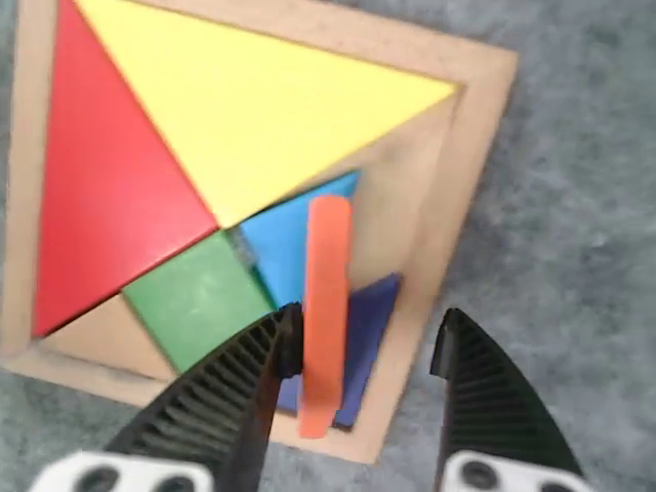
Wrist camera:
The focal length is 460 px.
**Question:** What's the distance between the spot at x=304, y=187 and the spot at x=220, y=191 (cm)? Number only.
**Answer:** 2.3

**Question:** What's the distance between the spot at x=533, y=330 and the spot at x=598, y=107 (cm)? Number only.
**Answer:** 6.3

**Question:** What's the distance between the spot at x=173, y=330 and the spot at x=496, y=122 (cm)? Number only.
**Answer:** 10.6

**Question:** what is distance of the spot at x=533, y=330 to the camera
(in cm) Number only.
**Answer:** 13.5

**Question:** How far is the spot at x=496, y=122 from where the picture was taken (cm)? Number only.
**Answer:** 11.8

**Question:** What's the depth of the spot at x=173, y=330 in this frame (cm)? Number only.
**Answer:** 13.6

